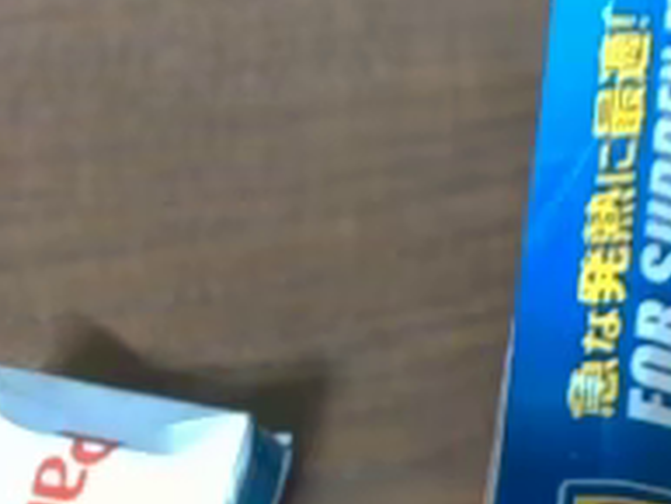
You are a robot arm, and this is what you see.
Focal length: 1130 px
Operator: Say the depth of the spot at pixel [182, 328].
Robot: Around 9.0 inches
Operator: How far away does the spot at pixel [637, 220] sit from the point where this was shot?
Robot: Around 4.3 inches
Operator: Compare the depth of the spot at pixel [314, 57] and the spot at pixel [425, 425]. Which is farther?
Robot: The spot at pixel [314, 57]
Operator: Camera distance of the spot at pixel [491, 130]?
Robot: Around 9.1 inches
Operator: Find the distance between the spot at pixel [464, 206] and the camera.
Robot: Around 8.9 inches
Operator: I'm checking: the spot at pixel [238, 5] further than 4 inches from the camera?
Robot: Yes
